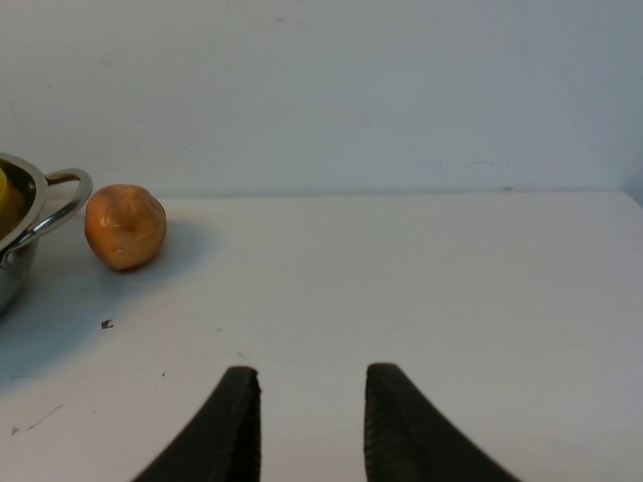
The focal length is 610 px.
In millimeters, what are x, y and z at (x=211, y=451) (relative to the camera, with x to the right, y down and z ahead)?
(-15, 29, 83)

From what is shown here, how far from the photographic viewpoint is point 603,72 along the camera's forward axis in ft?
1.723

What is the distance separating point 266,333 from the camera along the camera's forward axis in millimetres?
408

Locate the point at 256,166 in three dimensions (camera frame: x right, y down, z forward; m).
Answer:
(-0.062, -0.072, 0.585)

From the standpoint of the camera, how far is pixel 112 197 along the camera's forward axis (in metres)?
0.466

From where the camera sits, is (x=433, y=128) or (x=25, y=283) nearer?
(x=25, y=283)

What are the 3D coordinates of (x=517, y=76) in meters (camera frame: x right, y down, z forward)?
(0.166, -0.139, 0.529)

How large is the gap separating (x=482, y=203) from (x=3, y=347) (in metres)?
0.411

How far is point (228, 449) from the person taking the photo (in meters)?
0.083

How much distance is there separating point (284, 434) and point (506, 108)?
0.358 meters

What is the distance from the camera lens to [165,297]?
452mm

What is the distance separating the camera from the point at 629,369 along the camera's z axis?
1.210 feet

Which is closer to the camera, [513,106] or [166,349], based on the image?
[166,349]

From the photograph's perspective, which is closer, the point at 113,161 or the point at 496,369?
the point at 496,369

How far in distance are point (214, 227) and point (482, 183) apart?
255 mm

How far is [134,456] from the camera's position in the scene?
32.1 centimetres

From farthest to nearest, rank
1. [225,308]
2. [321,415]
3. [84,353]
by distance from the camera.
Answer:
[225,308], [84,353], [321,415]

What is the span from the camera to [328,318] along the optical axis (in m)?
0.421

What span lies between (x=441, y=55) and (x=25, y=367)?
0.401 metres

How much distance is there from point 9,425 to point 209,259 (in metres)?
0.200

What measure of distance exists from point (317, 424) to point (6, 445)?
174 mm

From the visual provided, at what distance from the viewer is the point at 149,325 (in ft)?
1.384

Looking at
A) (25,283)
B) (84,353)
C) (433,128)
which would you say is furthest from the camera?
(433,128)
